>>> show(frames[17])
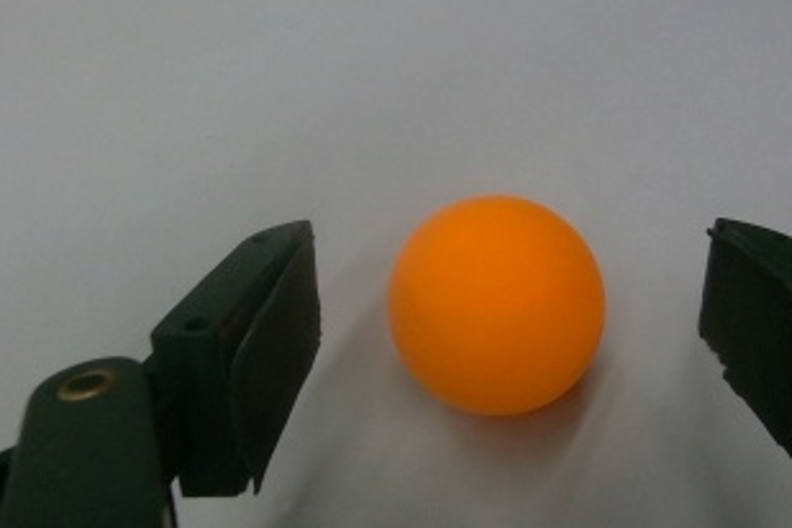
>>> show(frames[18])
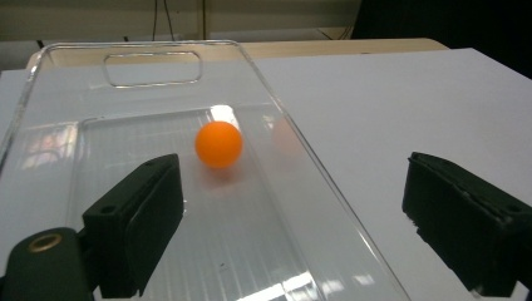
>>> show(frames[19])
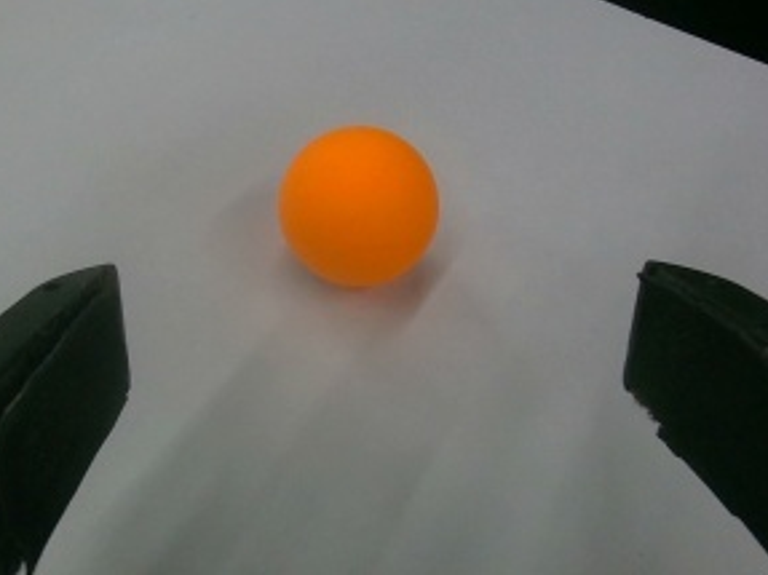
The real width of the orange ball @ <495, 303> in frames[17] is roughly 3.6 centimetres.
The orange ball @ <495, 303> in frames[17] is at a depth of 8.7 centimetres.
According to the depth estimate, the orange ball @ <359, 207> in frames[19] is 12.9 centimetres from the camera.
